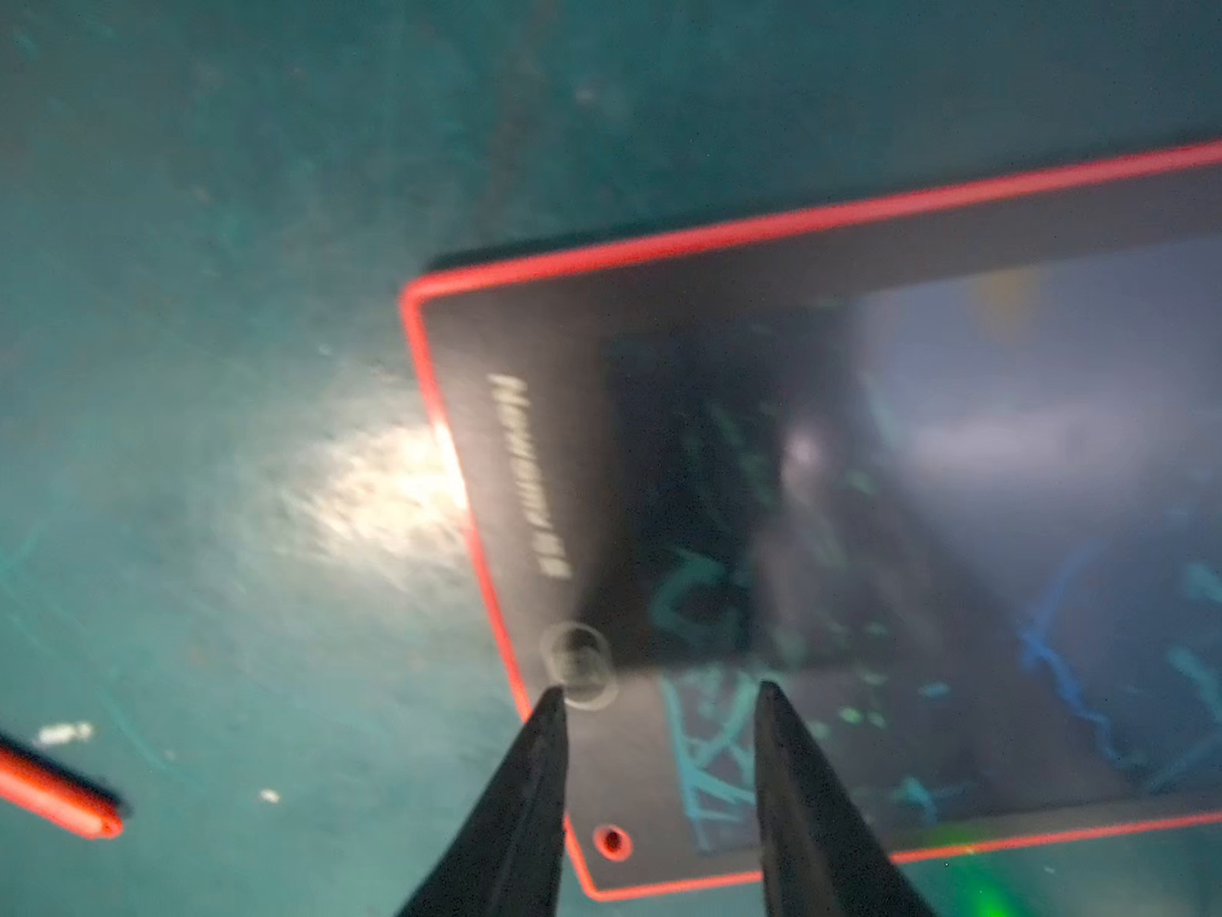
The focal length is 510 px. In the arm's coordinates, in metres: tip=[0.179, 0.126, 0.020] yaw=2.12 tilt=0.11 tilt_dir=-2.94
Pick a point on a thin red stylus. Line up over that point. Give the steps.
Thin red stylus: pixel (50, 788)
Going straight down, the gripper lands at: (652, 666)
Offset right in the image ≈ -0.133 m
Offset up in the image ≈ -0.029 m
Image right, in the arm's axes = (cos(yaw), sin(yaw)) = (cos(2.12), sin(2.12)) = (-0.522, 0.853)
Image up, in the arm's axes = (-sin(yaw), cos(yaw)) = (-0.853, -0.522)
Move = offset right * image right + offset up * image up = -0.133 * (-0.522, 0.853) + (-0.029) * (-0.853, -0.522) = (0.094, -0.098) m
Goal = tip + move = (0.179, 0.126) + (0.094, -0.098) = (0.273, 0.028) m
Length of the move = sqrt(0.094^2 + (-0.098)^2) = 0.136 m
Lined up before the move (within 0.02 m)? 0.136 >= 0.02, so no
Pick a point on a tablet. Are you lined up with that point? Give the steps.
Tablet: pixel (947, 456)
Going straight down, the gripper lands at: (652, 666)
Offset right in the image ≈ 0.054 m
Offset up in the image ≈ 0.043 m
Image right, in the arm's axes = (cos(yaw), sin(yaw)) = (cos(2.12), sin(2.12)) = (-0.522, 0.853)
Image up, in the arm's axes = (-sin(yaw), cos(yaw)) = (-0.853, -0.522)
Move = offset right * image right + offset up * image up = 0.054 * (-0.522, 0.853) + 0.043 * (-0.853, -0.522) = (-0.065, 0.024) m
Goal = tip + move = (0.179, 0.126) + (-0.065, 0.024) = (0.114, 0.150) m
Length of the move = sqrt((-0.065)^2 + 0.024^2) = 0.069 m
Lined up (within 0.02 m)? 0.069 >= 0.02, so no
